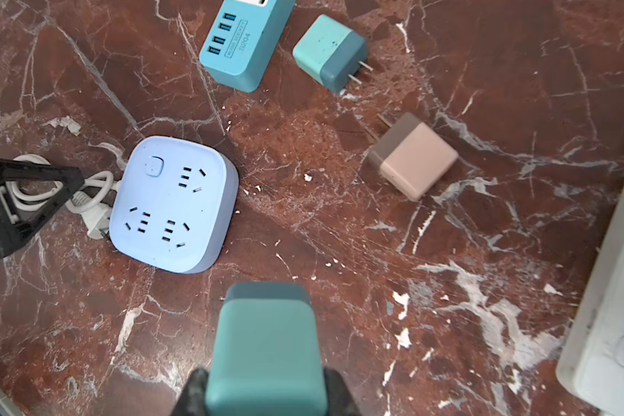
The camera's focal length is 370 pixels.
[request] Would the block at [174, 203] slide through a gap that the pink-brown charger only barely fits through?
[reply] no
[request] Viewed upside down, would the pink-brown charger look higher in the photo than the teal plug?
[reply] no
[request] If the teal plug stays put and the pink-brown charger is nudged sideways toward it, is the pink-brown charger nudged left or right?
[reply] left
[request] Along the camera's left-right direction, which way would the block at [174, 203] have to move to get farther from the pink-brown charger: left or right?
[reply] left
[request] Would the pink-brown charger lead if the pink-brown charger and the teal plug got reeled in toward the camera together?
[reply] no
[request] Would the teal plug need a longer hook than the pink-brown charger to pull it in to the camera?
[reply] no
